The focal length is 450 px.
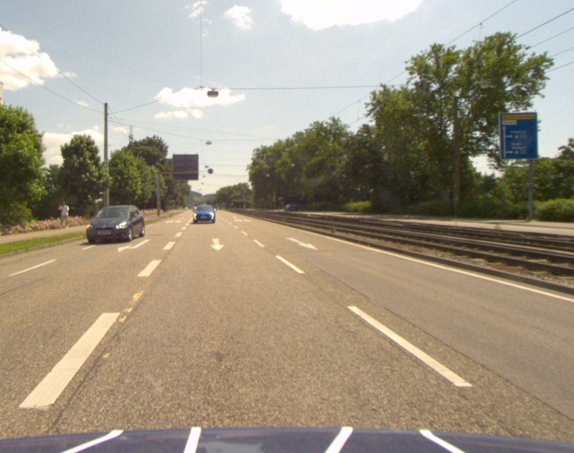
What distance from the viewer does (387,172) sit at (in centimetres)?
5979

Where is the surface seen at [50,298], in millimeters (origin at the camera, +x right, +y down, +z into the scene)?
(-4306, 1315, 7447)

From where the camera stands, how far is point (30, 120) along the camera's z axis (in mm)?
23157

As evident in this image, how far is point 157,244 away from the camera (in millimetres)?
17231

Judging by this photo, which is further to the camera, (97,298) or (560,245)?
(560,245)

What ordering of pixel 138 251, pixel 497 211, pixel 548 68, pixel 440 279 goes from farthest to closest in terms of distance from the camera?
pixel 548 68 > pixel 497 211 > pixel 138 251 > pixel 440 279

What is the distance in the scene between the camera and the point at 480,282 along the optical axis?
32.2ft

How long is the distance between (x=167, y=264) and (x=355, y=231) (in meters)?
15.0

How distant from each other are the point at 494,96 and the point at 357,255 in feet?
117

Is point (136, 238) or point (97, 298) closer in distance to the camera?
point (97, 298)

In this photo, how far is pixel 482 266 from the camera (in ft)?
39.5

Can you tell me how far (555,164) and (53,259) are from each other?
4322cm

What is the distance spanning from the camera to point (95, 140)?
35.2 metres

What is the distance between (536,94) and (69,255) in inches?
1759

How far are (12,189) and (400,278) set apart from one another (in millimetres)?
20844

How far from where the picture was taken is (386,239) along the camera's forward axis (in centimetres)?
1817

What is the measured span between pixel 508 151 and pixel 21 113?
33524 mm

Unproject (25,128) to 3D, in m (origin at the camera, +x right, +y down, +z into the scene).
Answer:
(-15.27, -5.66, 23.15)

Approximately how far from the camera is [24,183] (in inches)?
873

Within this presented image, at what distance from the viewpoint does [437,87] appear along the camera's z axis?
1906 inches

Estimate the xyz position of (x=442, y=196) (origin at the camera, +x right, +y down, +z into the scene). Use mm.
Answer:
(16513, -3562, 55047)

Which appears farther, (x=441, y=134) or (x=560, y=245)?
(x=441, y=134)

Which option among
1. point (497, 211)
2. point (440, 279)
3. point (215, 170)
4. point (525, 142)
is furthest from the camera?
point (215, 170)
